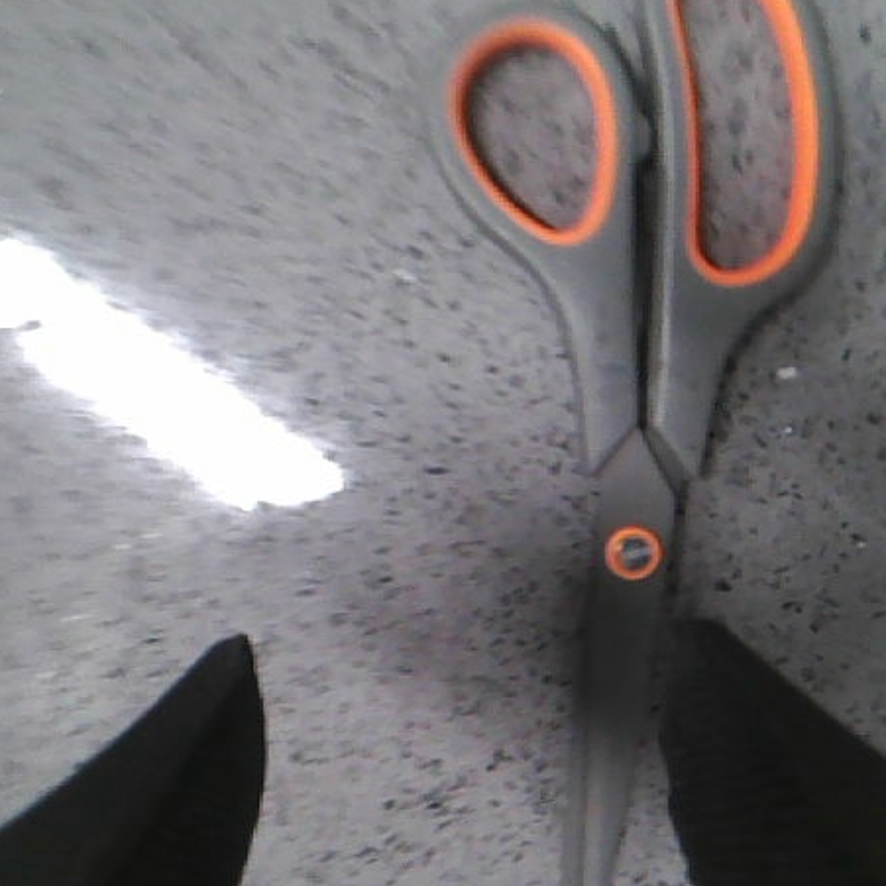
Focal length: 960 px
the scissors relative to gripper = 3.6 cm to the right, 2.3 cm up and 8.5 cm forward
